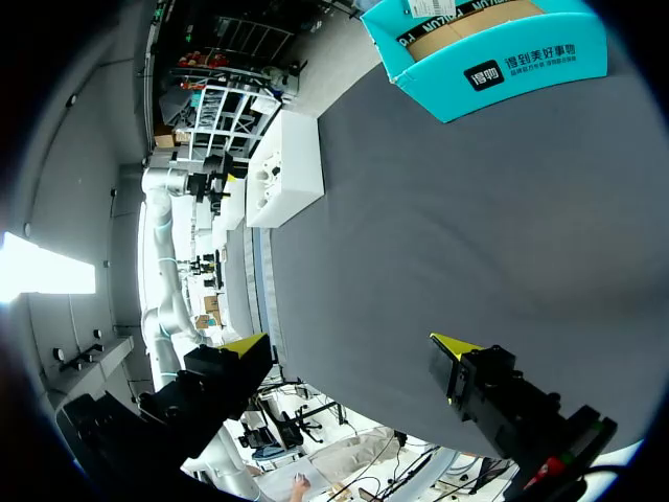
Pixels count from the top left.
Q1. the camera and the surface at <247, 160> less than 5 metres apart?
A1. yes

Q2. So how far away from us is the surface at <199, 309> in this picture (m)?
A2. 3.58 metres

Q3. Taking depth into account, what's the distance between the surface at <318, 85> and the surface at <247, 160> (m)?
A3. 2.02 metres

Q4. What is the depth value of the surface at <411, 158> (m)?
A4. 0.40 metres

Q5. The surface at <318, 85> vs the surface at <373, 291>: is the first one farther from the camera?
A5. yes

